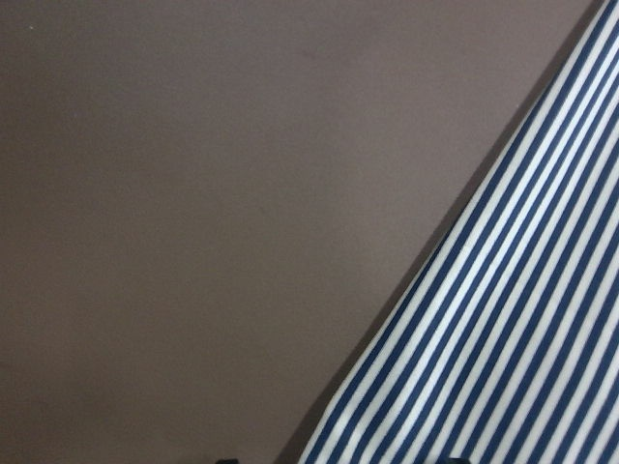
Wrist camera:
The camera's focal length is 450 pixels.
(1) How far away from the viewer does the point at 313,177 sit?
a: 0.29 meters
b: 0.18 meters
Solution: b
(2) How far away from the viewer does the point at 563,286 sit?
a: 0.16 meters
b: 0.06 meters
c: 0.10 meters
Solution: a
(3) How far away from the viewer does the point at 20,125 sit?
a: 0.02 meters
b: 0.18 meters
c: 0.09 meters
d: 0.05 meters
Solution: b
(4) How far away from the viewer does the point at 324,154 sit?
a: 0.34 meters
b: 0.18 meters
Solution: b
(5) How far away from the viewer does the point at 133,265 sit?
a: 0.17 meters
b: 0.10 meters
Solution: a
